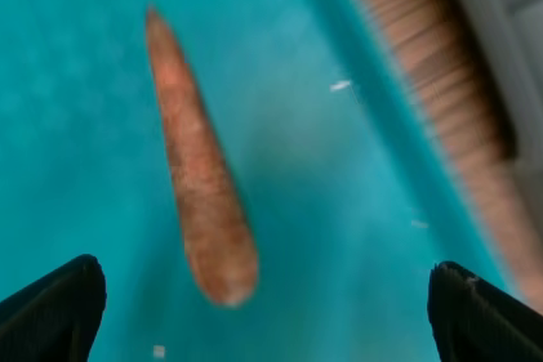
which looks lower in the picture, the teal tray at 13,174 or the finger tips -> the finger tips
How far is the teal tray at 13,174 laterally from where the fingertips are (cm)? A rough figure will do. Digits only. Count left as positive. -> +12
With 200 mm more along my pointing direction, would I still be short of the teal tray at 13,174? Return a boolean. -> false
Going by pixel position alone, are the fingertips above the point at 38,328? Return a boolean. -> true
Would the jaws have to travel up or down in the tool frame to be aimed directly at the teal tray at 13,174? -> down
